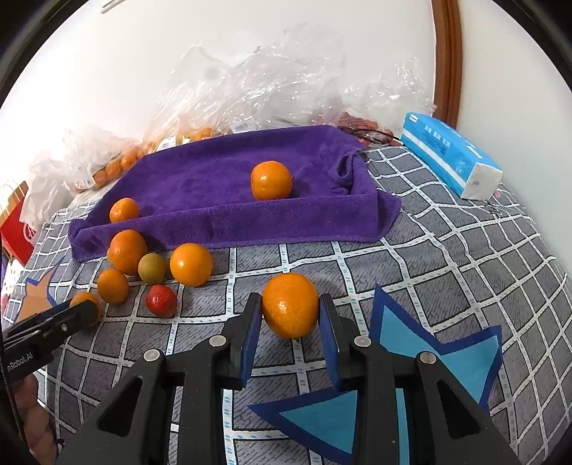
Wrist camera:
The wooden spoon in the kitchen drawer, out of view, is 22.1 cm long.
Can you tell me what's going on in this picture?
A black gripper reaches toward an orange on a grey patterned cloth, with more fruit, a folded purple cloth, a blue and white packet and clear plastic bags around it.
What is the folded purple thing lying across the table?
A piece of purple cloth
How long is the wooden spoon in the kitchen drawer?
The wooden spoon is 22.1 cm long.
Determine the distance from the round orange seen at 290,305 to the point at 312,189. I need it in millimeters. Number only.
158
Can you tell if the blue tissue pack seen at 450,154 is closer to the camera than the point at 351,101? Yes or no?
Yes
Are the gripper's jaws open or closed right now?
Open
